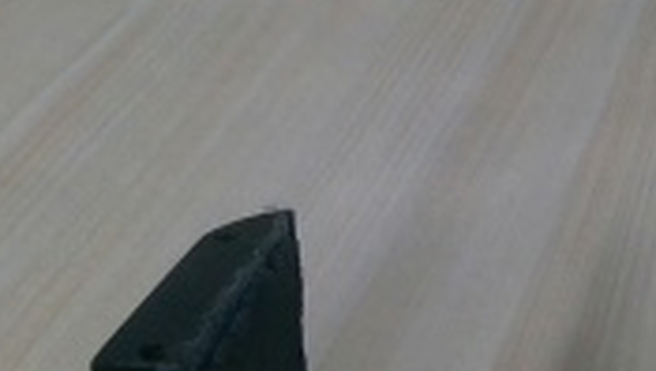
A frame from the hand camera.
(1) How far does the camera sit from the surface at (462, 196)?
Solution: 7.1 in
(2) How far does the camera sit from the surface at (103, 103)?
Solution: 8.1 in
(3) From the camera, how far is the surface at (410, 84)?
Solution: 8.0 in
(4) how far is the surface at (462, 196) from the surface at (324, 103) in real life
Solution: 1.7 in
(5) depth from camera for the surface at (635, 80)
Solution: 7.8 in
(6) Q: distance between the surface at (635, 80) and the surface at (103, 103)?
Solution: 5.1 in
